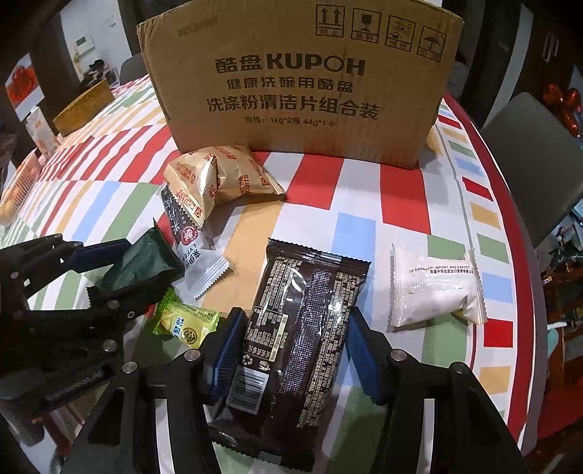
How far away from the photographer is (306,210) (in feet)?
0.525

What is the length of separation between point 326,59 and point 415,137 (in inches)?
3.60

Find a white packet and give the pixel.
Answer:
[433, 288]

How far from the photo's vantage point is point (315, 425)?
8.7 centimetres

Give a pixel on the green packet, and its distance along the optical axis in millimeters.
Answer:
(146, 263), 121 millimeters

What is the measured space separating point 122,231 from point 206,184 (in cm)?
10.5

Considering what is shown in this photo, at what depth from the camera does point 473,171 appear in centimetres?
18.5

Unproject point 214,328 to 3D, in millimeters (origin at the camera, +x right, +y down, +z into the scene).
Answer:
(-45, 44, 116)

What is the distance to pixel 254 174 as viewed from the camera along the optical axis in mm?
147

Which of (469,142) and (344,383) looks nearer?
(344,383)

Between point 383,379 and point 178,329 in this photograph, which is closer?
point 383,379

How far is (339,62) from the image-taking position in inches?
4.11

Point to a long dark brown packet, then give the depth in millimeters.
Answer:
(295,310), 110 millimeters

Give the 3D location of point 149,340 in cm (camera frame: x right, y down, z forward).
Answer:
(-9.6, 5.9, 11.7)

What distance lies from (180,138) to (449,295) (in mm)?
250

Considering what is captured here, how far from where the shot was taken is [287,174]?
177 mm

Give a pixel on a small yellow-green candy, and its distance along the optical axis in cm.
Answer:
[186,321], 11.2 cm

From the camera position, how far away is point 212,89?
0.132m

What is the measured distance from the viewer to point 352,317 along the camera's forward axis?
10.4 cm

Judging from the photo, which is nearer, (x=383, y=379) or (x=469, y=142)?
(x=383, y=379)

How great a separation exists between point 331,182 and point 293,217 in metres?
0.046

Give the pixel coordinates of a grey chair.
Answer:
[528, 164]
